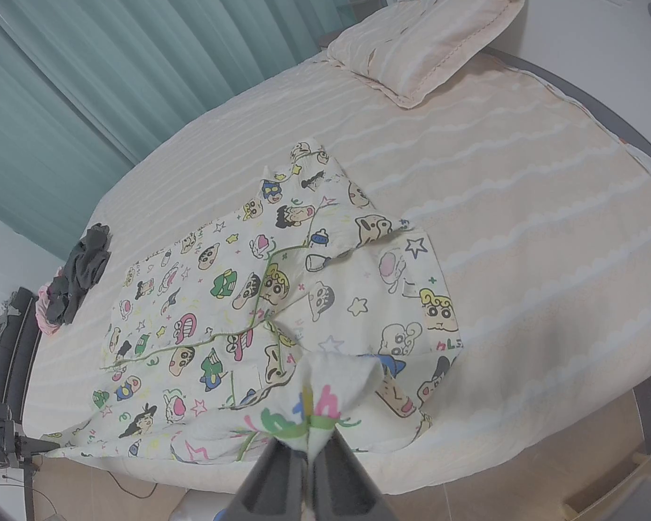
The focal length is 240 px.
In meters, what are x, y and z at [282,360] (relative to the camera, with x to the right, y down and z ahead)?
(-0.041, 0.098, 0.224)

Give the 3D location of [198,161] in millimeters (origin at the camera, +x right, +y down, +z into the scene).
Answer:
(-390, -324, 692)

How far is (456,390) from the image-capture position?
0.18 m

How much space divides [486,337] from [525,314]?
0.157 feet

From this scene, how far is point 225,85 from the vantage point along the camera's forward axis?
123.7 cm

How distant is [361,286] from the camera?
0.847 ft

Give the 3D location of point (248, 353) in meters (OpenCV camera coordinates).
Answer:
(-0.083, 0.100, 0.243)

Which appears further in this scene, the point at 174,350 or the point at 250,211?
the point at 250,211

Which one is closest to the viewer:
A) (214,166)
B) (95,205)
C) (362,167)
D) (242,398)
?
(242,398)

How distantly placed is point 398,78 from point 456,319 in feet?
1.68

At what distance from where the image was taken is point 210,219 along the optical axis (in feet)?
1.48

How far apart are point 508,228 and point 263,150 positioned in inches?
19.80

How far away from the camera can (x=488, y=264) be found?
0.770 feet

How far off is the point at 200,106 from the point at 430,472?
1.83 metres

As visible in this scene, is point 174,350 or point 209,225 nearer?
point 174,350

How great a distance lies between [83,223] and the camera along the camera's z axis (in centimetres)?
151.5

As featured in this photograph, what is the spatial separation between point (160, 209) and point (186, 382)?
0.55m

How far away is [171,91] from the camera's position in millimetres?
1158

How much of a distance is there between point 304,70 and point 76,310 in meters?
1.22

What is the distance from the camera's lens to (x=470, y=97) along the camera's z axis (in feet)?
1.36

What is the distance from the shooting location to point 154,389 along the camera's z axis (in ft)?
0.87

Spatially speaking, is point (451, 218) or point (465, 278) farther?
point (451, 218)

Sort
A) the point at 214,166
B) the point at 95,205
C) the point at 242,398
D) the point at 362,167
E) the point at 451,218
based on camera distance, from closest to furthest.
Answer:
the point at 242,398 → the point at 451,218 → the point at 362,167 → the point at 214,166 → the point at 95,205
